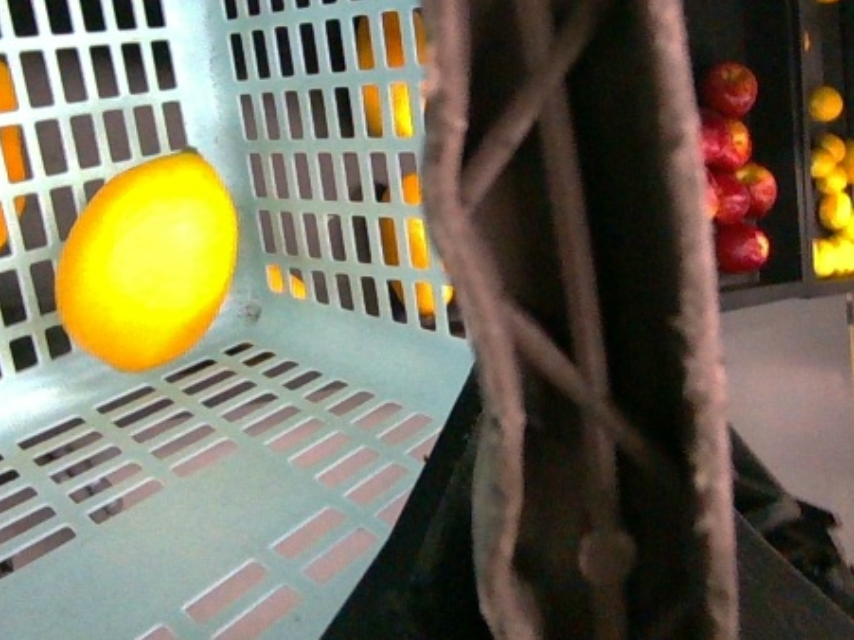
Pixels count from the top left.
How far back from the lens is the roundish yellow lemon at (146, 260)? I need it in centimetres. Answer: 28 centimetres.
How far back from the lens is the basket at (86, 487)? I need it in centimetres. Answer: 26 centimetres.
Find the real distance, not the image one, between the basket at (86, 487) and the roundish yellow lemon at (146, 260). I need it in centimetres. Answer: 8 centimetres.
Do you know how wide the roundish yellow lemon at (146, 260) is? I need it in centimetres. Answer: 7 centimetres.
